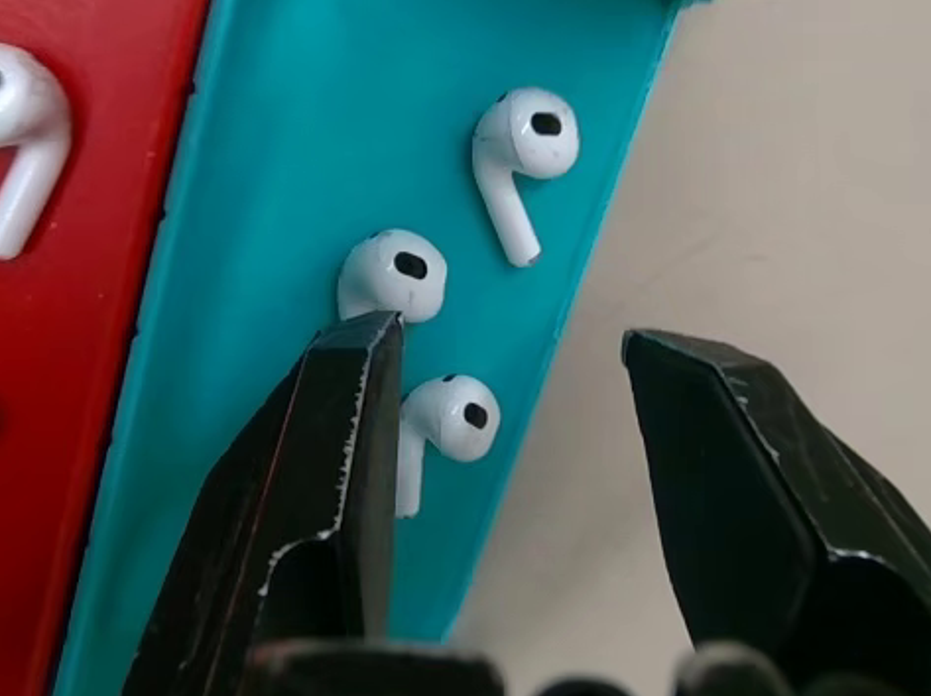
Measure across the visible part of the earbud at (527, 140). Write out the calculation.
Actual size ≈ 2.5 cm
Endpoints: (494, 228), (546, 90)
Size in pixels = √((546 - 494)² + (228 - 90)²) = 147 px
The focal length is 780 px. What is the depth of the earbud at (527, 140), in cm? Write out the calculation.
Depth = focal length × actual size / size in pixels = 780 × 2.5 / 147 = 13.3 cm
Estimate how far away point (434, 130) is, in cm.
13.2
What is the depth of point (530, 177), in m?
0.139
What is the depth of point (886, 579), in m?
0.062
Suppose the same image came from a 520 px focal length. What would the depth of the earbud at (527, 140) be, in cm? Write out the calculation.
Depth = focal length × actual size / size in pixels = 520 × 2.5 / 147 = 8.8 cm
